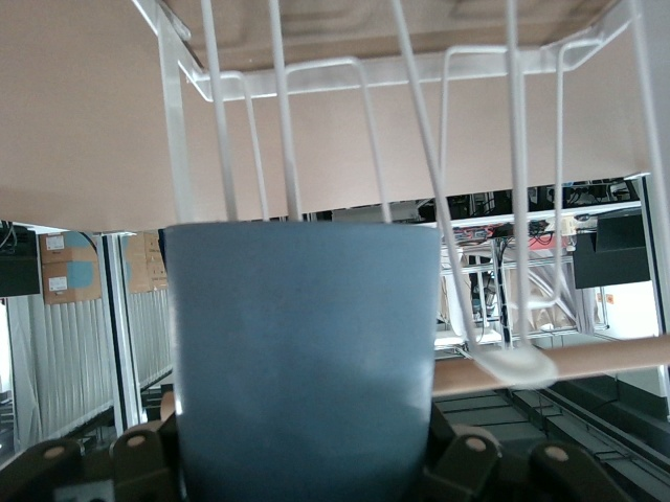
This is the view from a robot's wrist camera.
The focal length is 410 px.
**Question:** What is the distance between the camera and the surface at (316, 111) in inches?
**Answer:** About 12.4 in.

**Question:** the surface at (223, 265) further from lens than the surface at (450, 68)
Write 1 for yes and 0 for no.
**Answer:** 0

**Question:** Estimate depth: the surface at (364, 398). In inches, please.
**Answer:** About 3.5 in.

